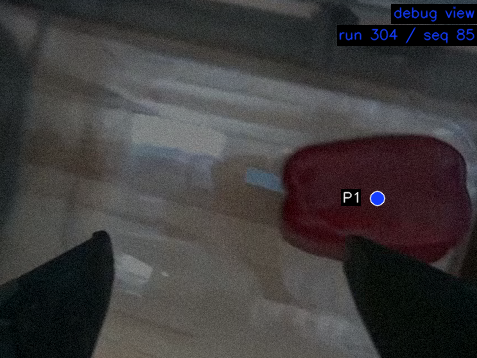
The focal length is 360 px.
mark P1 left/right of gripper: right
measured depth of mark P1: 17 cm
